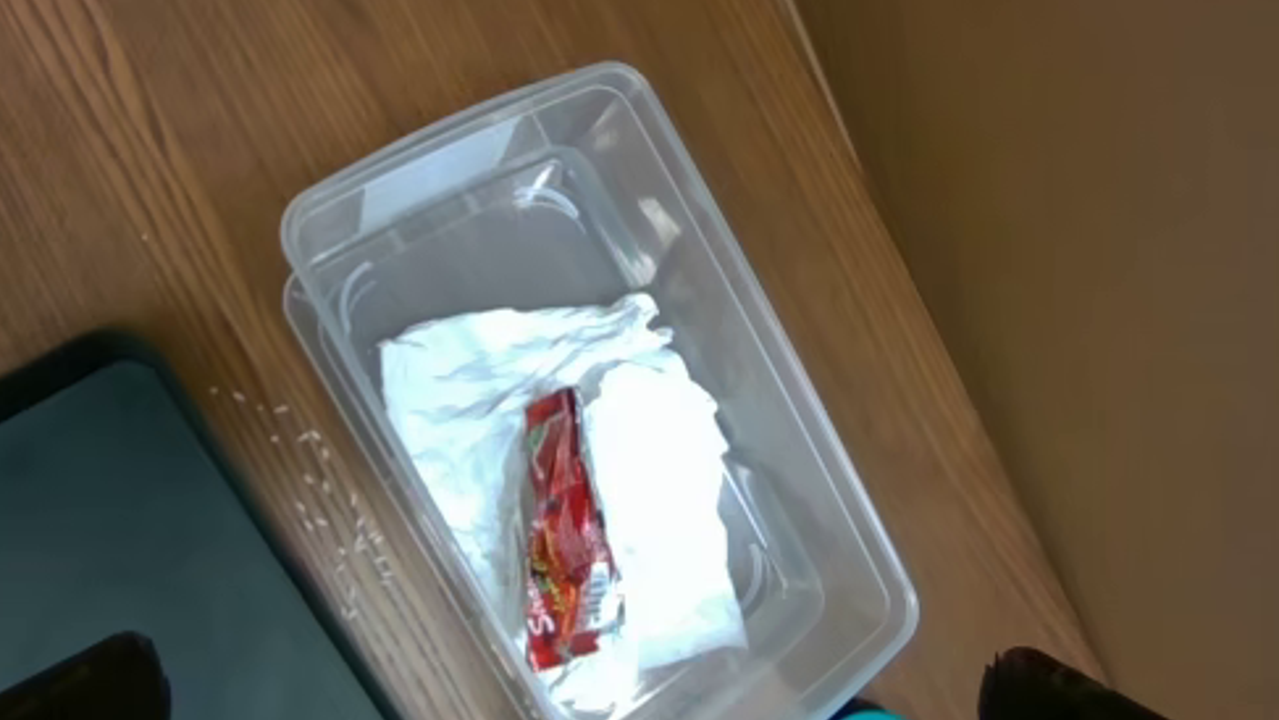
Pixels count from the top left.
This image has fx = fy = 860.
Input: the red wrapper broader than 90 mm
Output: no
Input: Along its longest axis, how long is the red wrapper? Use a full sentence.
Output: Along its longest axis, the red wrapper measures 129 mm.
